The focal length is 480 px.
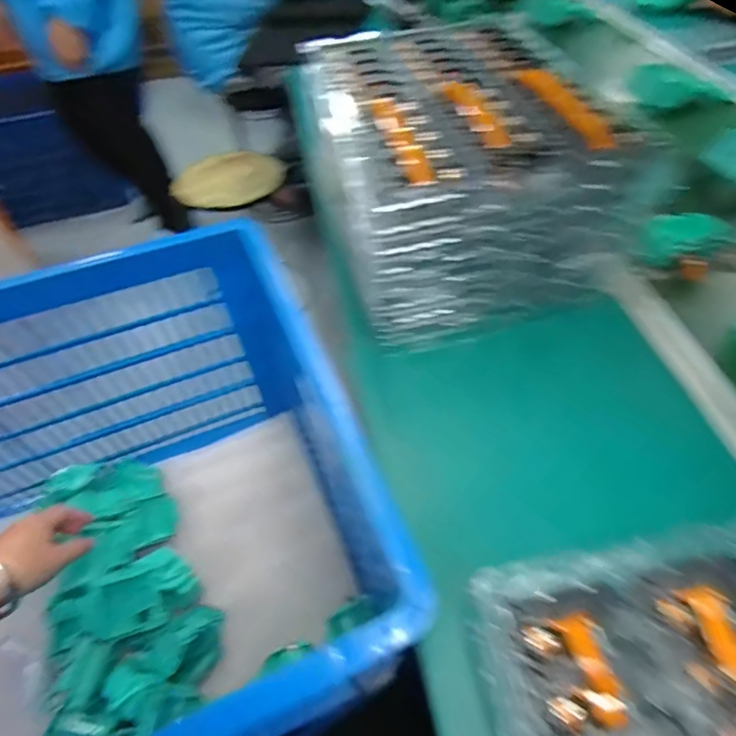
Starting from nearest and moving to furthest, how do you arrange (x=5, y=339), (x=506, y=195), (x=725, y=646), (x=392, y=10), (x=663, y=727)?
(x=663, y=727), (x=725, y=646), (x=506, y=195), (x=5, y=339), (x=392, y=10)

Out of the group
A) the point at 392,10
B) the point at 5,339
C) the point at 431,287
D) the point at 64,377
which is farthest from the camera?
the point at 392,10

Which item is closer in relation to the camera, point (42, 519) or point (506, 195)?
point (506, 195)

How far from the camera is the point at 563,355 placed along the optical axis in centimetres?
54.1

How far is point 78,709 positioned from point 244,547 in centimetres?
25.4

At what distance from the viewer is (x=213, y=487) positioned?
764 millimetres

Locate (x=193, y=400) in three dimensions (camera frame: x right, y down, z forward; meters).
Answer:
(-0.269, 0.051, 0.743)

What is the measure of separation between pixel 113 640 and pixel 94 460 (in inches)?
10.86

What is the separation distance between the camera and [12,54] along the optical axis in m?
1.93

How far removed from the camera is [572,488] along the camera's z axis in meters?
0.54

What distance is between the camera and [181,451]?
817mm

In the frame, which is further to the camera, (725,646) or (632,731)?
(725,646)

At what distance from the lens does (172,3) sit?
56.09 inches

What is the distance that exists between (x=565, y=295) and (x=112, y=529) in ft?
2.14

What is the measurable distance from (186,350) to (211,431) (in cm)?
22.1

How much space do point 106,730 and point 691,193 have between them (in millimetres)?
992

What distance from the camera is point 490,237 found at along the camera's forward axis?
1.375ft

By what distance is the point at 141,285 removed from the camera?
0.57 metres

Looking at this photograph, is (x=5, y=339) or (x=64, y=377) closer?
(x=5, y=339)

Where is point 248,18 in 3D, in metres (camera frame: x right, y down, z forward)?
(-0.351, -1.034, 1.425)

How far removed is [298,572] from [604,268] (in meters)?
0.58

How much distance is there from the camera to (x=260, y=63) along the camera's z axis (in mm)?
1476

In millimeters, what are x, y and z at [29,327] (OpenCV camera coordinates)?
(-381, -45, 546)
